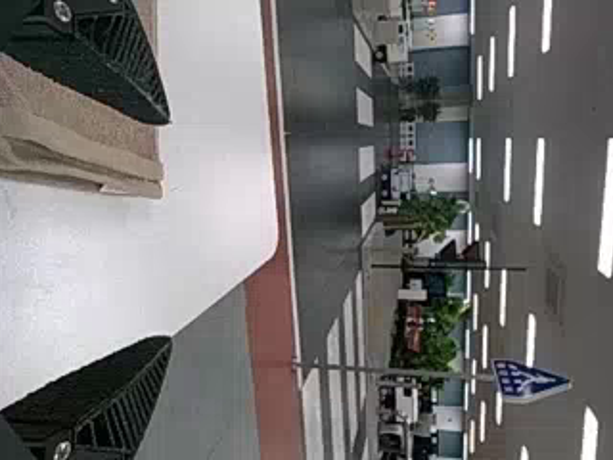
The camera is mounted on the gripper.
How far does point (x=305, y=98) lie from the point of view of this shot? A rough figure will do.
387 centimetres
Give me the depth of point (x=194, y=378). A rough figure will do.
204 centimetres
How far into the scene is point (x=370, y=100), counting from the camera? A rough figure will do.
795 centimetres
